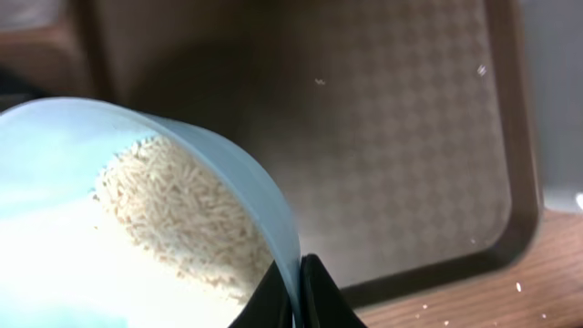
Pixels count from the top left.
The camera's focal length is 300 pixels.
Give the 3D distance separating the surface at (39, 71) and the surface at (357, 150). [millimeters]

About 214 millimeters apart.

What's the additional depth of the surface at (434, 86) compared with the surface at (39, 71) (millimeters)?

Estimated 37 millimeters.

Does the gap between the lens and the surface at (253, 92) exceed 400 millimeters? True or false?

false

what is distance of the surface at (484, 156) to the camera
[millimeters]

Depth: 229 millimeters.

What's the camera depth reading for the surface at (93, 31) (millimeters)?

I'd estimate 186 millimeters.

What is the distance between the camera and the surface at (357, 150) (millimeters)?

215 millimeters or so.

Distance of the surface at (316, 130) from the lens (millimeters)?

Roughly 210 millimeters from the viewpoint.

